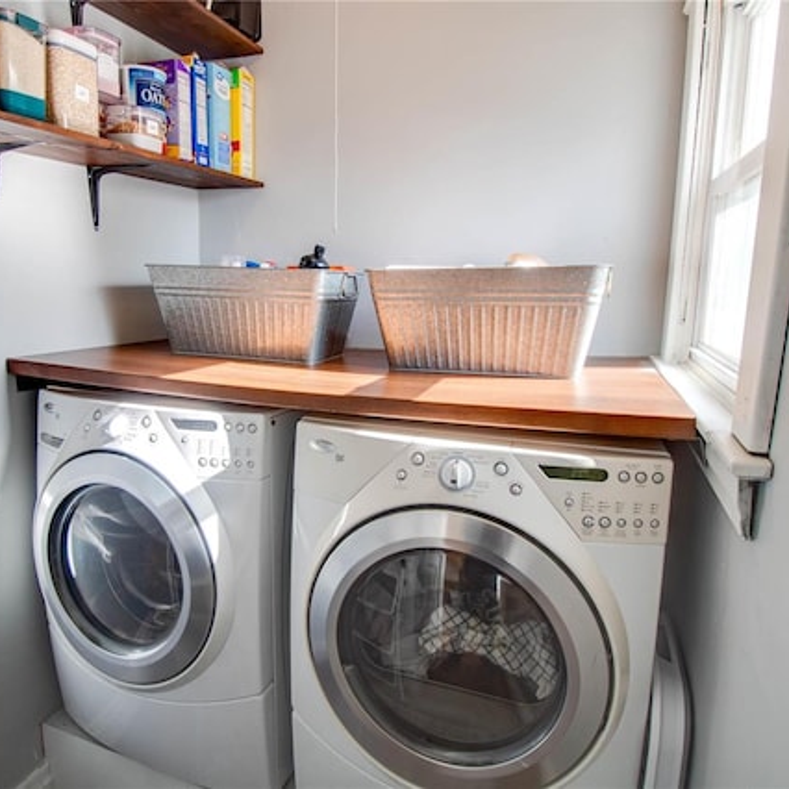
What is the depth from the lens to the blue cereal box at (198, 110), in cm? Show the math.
Opposite edges: (194, 55), (204, 165)
Physical span parallel to the image plane: about 31.5 cm
Span in pixels = sqrt((204 - 194)^2 + (165 - 55)^2) = 110 px
Focal length: about 580 px
Distance from the camera = focal length * physical span / span in pixels = 580 * 31.5 / 110 = 166.1 cm
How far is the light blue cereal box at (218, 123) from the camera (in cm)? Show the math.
Opposite edges: (217, 63), (222, 170)
Physical span parallel to the image plane: about 31.8 cm
Span in pixels = sqrt((222 - 217)^2 + (170 - 63)^2) = 107 px
Distance from the camera = focal length * physical span / span in pixels = 580 * 31.8 / 107 = 172.4 cm
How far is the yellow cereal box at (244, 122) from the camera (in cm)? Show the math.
Opposite edges: (242, 66), (242, 177)
Physical span parallel to the image plane: about 34.5 cm
Span in pixels = 177 - 66 = 111 px
Distance from the camera = focal length * physical span / span in pixels = 580 * 34.5 / 111 = 180.3 cm
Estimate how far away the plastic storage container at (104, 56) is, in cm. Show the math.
Opposite edges: (82, 25), (115, 103)
Physical span parallel to the image plane: about 20.7 cm
Span in pixels = sqrt((115 - 82)^2 + (103 - 25)^2) = 85 px
Distance from the camera = focal length * physical span / span in pixels = 580 * 20.7 / 85 = 141.2 cm
